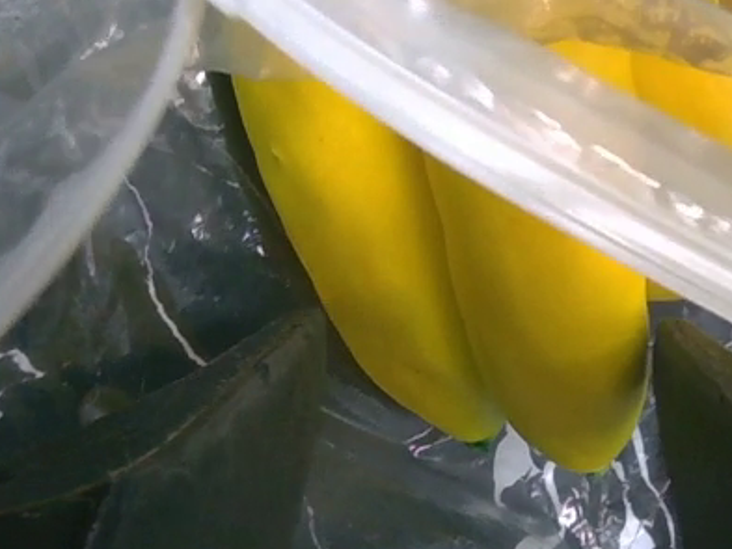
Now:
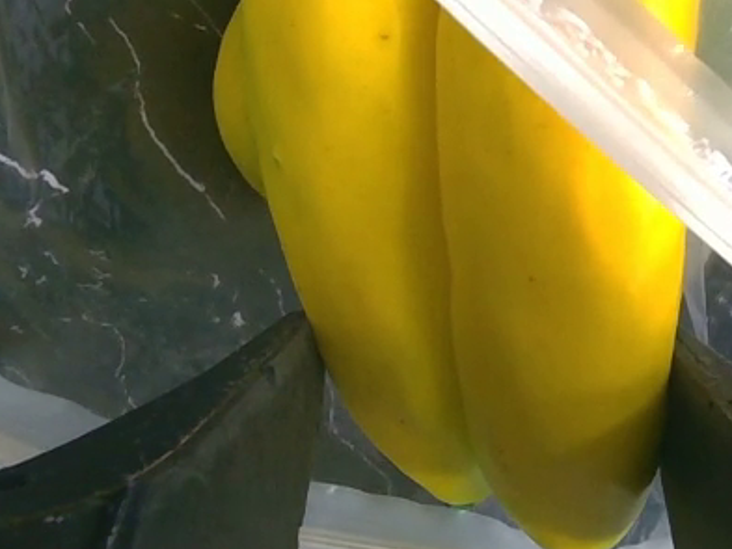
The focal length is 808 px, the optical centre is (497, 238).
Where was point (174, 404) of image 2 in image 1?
on the gripper
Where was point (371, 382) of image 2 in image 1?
moved
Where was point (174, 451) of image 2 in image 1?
on the gripper
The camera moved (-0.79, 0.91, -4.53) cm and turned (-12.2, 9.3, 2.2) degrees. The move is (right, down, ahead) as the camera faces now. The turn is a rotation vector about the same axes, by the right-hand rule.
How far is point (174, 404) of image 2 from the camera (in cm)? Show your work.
In image 1: it moves with the camera, so can't triangulate
Depth ≈ 9.8 cm
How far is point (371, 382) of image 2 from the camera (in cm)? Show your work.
In image 1: it moved, so can't triangulate
Depth ≈ 12.7 cm
